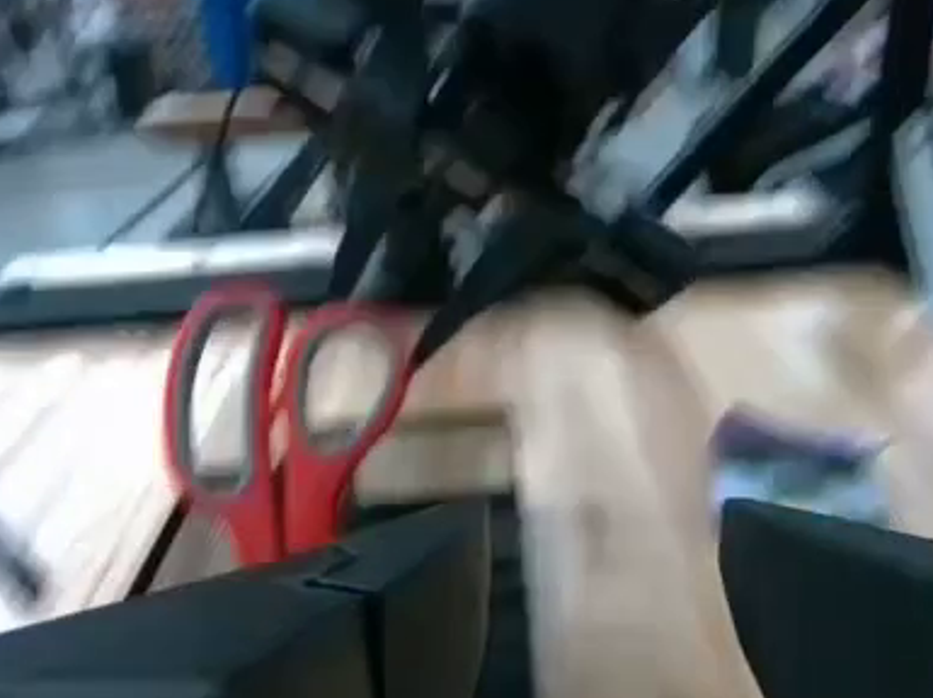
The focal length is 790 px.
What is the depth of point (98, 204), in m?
3.757
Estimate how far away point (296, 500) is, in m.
0.232
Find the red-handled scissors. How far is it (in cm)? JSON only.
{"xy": [279, 498], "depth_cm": 23.5}
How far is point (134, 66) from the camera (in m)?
4.717
